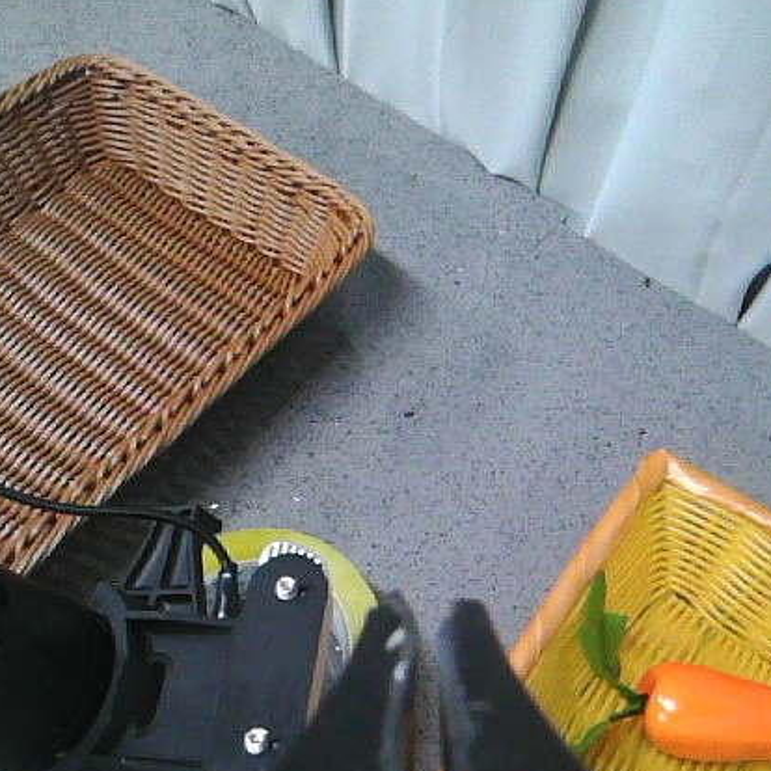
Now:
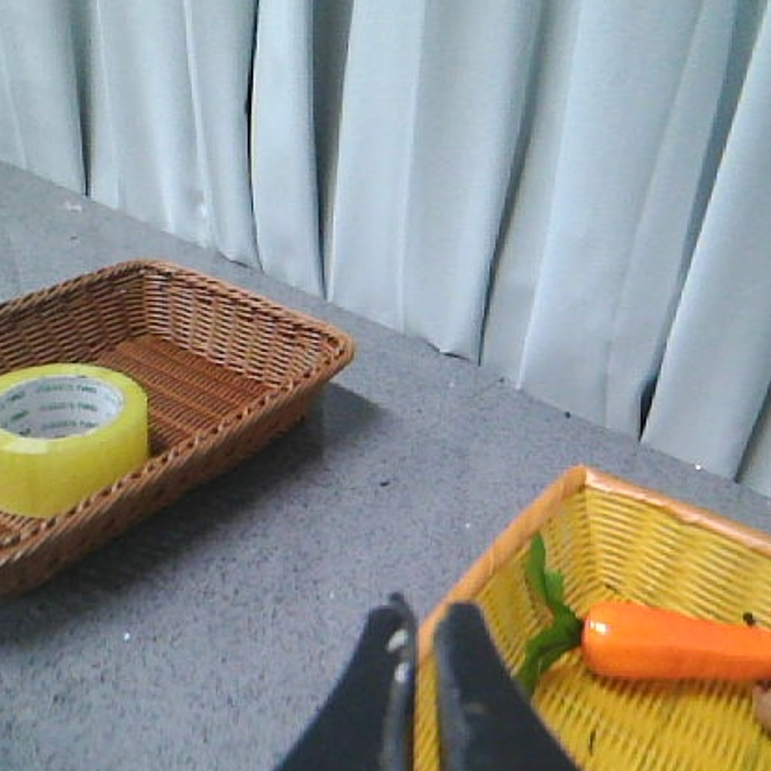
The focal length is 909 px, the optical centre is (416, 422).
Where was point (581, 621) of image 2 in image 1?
[647, 694]
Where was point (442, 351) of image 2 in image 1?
[490, 171]
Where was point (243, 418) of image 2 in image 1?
[224, 376]
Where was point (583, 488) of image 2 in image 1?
[663, 485]
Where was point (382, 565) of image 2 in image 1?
[404, 551]
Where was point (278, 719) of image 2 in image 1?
out of view
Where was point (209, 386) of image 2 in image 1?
[188, 257]
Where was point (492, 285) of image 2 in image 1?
[563, 95]
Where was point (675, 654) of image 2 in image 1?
[756, 746]
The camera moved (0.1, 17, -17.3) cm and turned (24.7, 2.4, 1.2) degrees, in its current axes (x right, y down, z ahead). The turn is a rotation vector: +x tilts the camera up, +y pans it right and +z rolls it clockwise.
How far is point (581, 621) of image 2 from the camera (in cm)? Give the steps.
Same point in image 1: (647, 694)
Lens distortion: small
With the camera's turn undone = (647, 694) rotated by (-24.7, -2.4, -1.2) degrees = (675, 1208)
Disparity in y = 1208 - 621 = 587 px
Pixels from centre = 1208 - 422 = 786 px
Depth = (focal length · move down - pixels from centre · move ahead) / disparity = (909 · 17 - 786 · (-17.3)) / 587 = (15453 - (-13597.8)) / 587 = 29050.8 / 587 = 49.5 cm
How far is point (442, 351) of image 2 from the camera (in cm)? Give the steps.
Same point in image 1: (490, 171)
Lens distortion: small
With the camera's turn undone = (490, 171) rotated by (-24.7, -2.4, -1.2) degrees = (449, 569)
Disparity in y = 569 - 351 = 218 px
Pixels from centre = 569 - 422 = 147 px
Depth = (focal length · move down - pixels from centre · move ahead) / disparity = (909 · 17 - 147 · (-17.3)) / 218 = (15453 - (-2543.1)) / 218 = 17996.1 / 218 = 82.6 cm
